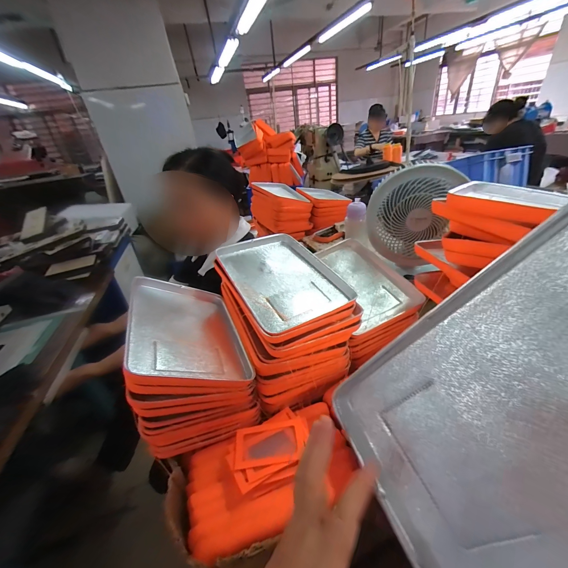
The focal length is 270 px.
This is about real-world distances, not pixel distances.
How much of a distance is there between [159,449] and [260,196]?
95.7 centimetres

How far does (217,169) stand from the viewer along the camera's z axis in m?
0.716

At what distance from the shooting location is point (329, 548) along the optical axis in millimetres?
194

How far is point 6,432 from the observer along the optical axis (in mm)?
452

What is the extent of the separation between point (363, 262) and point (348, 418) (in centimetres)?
44.0

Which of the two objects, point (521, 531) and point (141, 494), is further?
point (141, 494)

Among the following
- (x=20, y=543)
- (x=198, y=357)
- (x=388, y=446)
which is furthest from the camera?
(x=20, y=543)

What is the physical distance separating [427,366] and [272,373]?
9.86 inches

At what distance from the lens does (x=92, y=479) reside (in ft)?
3.191

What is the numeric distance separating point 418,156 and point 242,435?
8.813 feet

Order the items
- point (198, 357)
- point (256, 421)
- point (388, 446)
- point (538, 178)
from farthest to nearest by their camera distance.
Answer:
point (538, 178), point (256, 421), point (198, 357), point (388, 446)

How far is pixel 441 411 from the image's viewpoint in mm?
217

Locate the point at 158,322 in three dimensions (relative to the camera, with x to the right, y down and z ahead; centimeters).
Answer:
(-21.1, 6.5, 45.3)

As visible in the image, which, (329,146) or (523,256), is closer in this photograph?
(523,256)

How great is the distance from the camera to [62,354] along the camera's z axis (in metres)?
0.688

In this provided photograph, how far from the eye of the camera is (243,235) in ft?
2.456

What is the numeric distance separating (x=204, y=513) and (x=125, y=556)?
2.522 ft

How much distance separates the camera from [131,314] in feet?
1.390

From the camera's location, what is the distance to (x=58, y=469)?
96.2cm

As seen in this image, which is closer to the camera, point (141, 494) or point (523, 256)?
point (523, 256)

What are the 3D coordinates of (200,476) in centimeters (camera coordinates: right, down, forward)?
(-12.8, 29.6, 41.5)

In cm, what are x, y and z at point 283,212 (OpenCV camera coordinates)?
(-0.4, -28.2, 105.4)

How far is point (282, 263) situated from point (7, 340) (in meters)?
0.757
